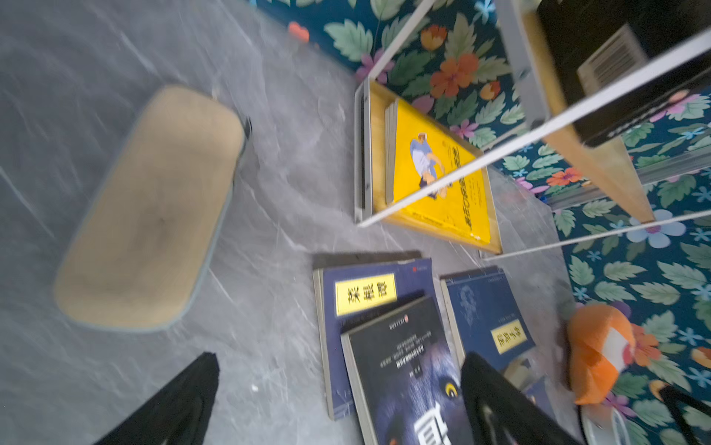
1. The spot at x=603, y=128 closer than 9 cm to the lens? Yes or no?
No
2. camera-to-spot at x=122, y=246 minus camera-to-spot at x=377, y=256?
Depth difference is -16.9 cm.
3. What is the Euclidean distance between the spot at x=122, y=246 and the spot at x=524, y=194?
Close to 80.6 cm.
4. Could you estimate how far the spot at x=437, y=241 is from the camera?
Maybe 40.1 cm.
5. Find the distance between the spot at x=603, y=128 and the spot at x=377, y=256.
Estimated: 22.4 cm.
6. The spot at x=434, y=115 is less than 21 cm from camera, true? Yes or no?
No
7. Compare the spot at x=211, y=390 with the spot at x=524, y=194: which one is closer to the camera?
The spot at x=211, y=390.
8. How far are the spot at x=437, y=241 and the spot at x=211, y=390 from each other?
It comes to 37.3 cm.
